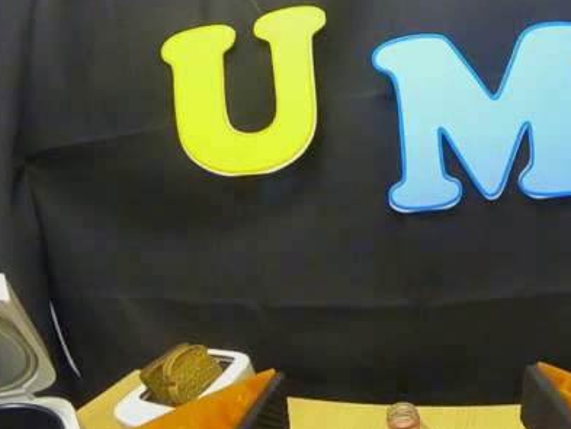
closer to camera: point 252,26 or point 427,85? Reply in plain English.
Answer:
Of point 252,26 and point 427,85, the lower depth value goes to point 427,85.
Looking at this photo, what's the depth of point 124,92? (in centimetres) Reply in plain English.
Answer:
From where the picture was taken, point 124,92 is about 86.0 cm away.
Is it point 542,338 or point 86,162 that's farther from the camera? Reply in plain English.
Answer:
Between point 86,162 and point 542,338, the one that lies farther from the camera is point 86,162.
So which is further, point 391,307 or point 531,237? Reply in plain English.
Answer:
Between point 391,307 and point 531,237, the object deeper in the scene is point 391,307.
Point 86,162 to point 427,85, how far? (in centimetres) Reply in plain English.
Answer:
As the crow flies, point 86,162 to point 427,85 is 69.1 cm.
